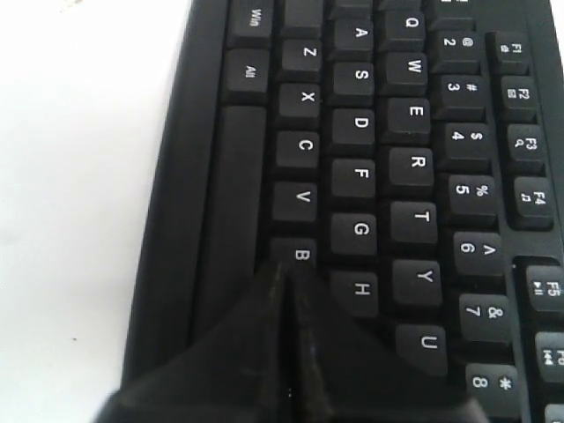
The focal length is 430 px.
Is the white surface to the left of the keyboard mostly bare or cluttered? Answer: Mostly bare.
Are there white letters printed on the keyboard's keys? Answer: Yes, there are.
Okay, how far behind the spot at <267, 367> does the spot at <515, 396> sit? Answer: About 5.7 centimetres.
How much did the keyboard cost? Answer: Can't tell from the photo.
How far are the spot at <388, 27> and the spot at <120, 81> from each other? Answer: About 10.8 centimetres.
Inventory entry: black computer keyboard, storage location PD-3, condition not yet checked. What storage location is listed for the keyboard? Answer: PD-3
